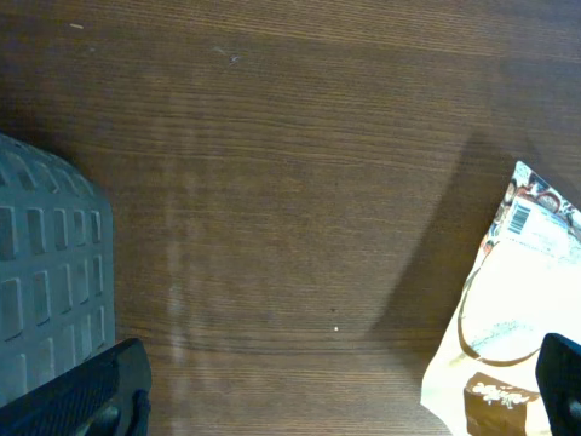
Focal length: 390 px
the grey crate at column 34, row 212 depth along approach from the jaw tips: 5 in.
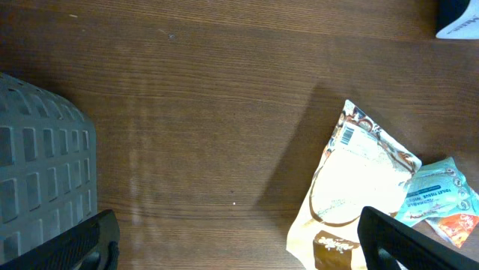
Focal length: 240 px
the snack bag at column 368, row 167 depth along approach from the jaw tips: 8 in.
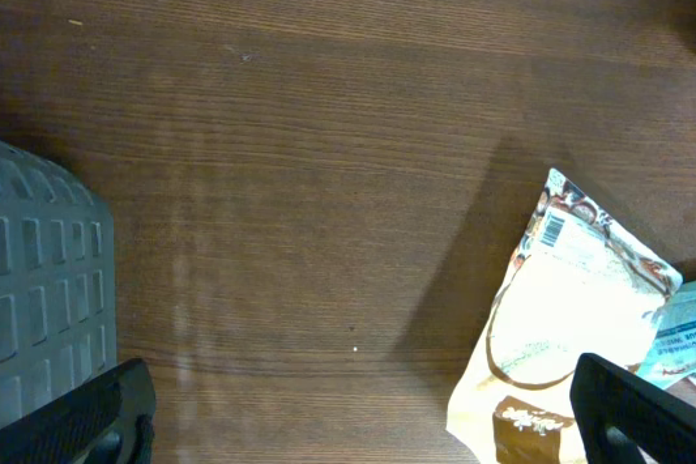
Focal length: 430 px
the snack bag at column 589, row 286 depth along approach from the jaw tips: 8 in.
